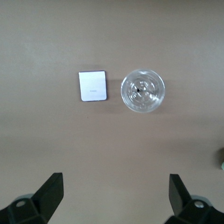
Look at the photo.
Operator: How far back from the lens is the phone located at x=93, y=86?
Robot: 0.536 m.
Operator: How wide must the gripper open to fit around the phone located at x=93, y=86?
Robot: 0.079 m, roughly.
